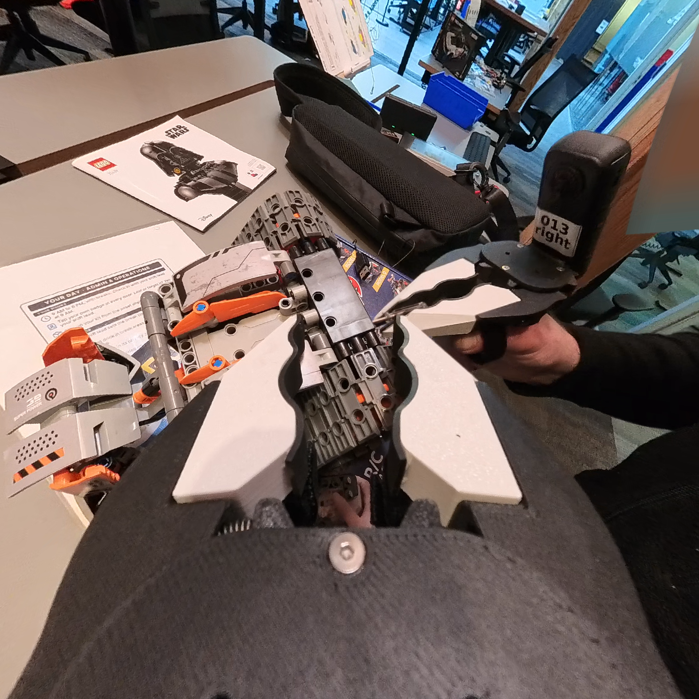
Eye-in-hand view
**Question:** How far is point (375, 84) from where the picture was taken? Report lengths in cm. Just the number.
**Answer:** 139.5

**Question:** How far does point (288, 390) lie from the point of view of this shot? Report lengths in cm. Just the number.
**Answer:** 10.0

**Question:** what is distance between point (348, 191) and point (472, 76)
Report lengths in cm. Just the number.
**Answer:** 309.6

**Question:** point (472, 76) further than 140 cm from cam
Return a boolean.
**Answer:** true

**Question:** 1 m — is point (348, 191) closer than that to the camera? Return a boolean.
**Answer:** true

